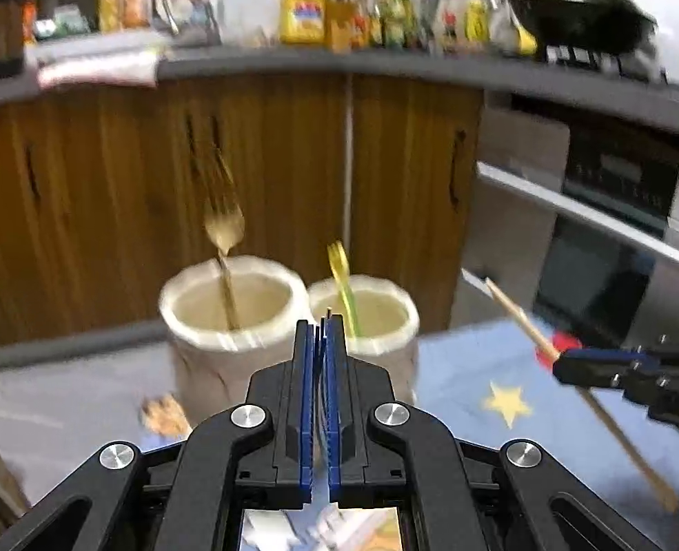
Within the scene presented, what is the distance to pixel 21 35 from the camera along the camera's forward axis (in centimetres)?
75.8

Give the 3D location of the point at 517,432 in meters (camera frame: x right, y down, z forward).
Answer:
(0.156, 0.142, 0.334)

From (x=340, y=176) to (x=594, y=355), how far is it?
105.7 cm

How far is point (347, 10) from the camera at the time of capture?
1.262 meters

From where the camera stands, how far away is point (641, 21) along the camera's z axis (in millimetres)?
573

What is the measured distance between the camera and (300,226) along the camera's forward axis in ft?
3.950

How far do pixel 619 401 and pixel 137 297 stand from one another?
3.613 feet

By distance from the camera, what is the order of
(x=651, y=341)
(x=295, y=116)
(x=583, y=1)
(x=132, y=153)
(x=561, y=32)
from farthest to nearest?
(x=295, y=116) > (x=132, y=153) > (x=561, y=32) > (x=583, y=1) > (x=651, y=341)

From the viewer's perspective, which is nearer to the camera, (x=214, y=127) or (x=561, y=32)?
(x=561, y=32)

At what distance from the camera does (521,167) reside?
2.159ft

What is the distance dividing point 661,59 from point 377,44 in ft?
2.895

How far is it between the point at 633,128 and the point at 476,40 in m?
0.946

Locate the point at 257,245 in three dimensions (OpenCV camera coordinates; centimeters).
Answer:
(-22.9, -8.2, 116.9)

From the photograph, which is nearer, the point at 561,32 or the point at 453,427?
the point at 453,427

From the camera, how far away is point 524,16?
0.717 m

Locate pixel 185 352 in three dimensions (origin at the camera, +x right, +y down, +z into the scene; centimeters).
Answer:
(-8.4, 4.4, 22.1)

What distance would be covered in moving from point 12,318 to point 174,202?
578 mm

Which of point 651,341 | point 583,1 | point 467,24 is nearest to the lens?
point 651,341

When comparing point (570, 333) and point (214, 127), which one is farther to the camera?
point (214, 127)

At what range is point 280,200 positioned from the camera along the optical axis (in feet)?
3.728

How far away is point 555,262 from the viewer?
0.641m

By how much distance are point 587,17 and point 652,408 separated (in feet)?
2.705

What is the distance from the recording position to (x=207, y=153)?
0.979 metres
